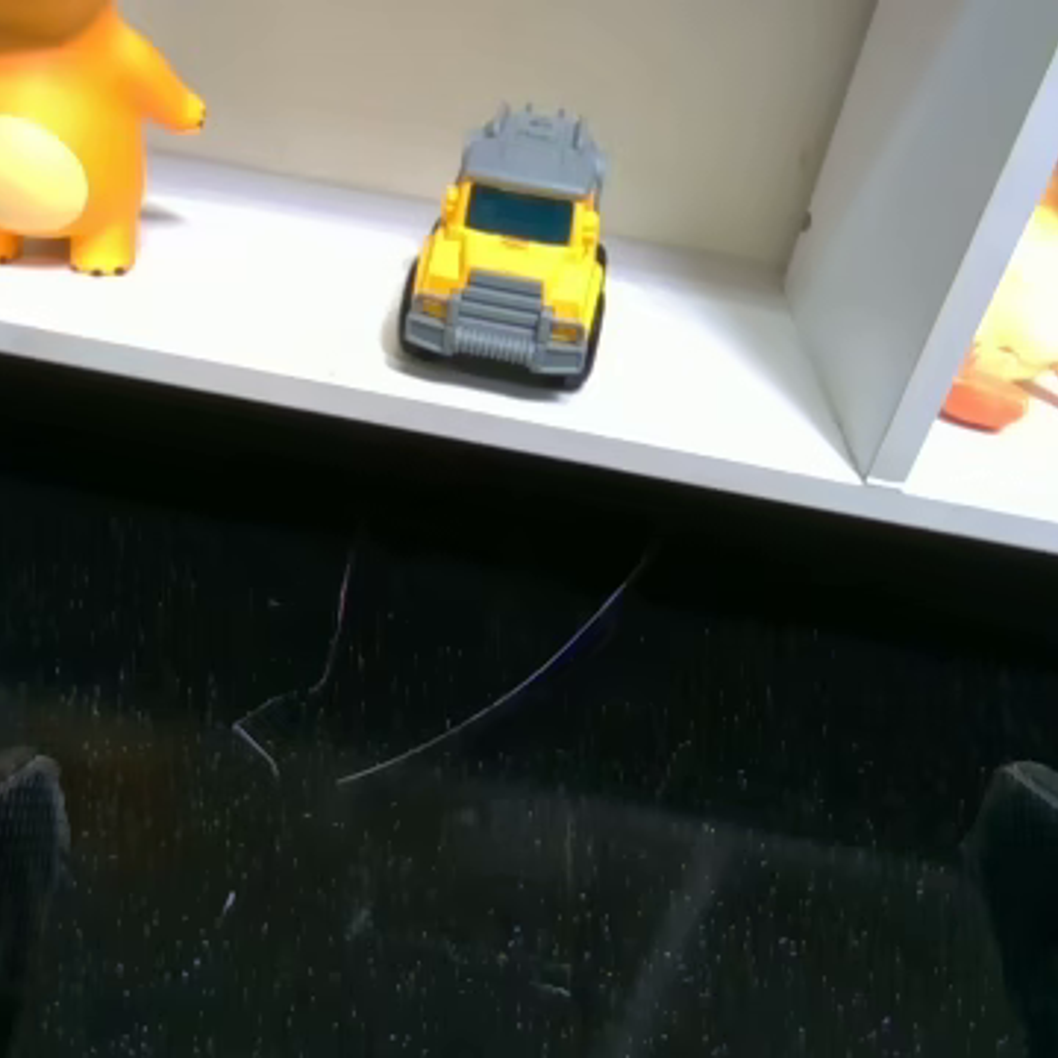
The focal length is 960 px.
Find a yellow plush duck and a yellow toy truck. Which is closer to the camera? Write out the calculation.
Yellow plush duck: at (1047, 318), depth ≈ 34.0 cm
Yellow toy truck: at (504, 292), depth ≈ 28.2 cm
Compare the depths: 28.2 < 34.0
Answer: yellow toy truck
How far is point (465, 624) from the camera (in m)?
0.354
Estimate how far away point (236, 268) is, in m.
0.358
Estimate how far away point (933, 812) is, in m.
0.312
